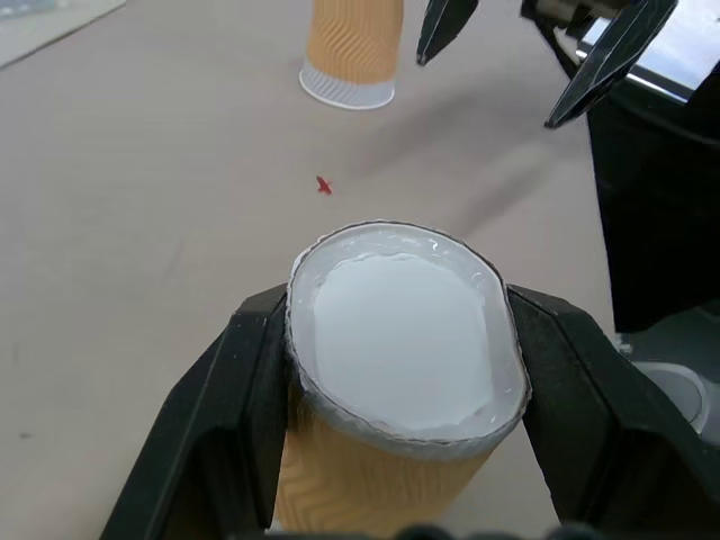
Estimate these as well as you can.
Give me the depth of the inverted paper cup at (394, 383). Reply in plain English.
The camera is separated from the inverted paper cup at (394, 383) by 8.0cm.
How far away from the viewer does the point at (522, 381) sit? Reply in plain English.
From the lens, the point at (522, 381) is about 8.2cm away.
What depth would a depth sensor at the camera report for the point at (97, 500)? Reply in plain English.
Along the camera's viewing axis, the point at (97, 500) is 13.5cm out.
Determine the distance from the inverted paper cup at (394, 383) to the point at (522, 381). Reply in plain English.
As the crow flies, the inverted paper cup at (394, 383) to the point at (522, 381) is 2.4cm.
The point at (125, 277) is it farther from camera than the point at (547, 449)? True or false?
true
Find the depth of the point at (360, 466). Reply in plain English.
The camera is separated from the point at (360, 466) by 8.0cm.
Give an estimate of the distance between the point at (97, 500) and the point at (125, 277). Reply in plain English.
The point at (125, 277) lies at a distance from the point at (97, 500) of about 8.8cm.
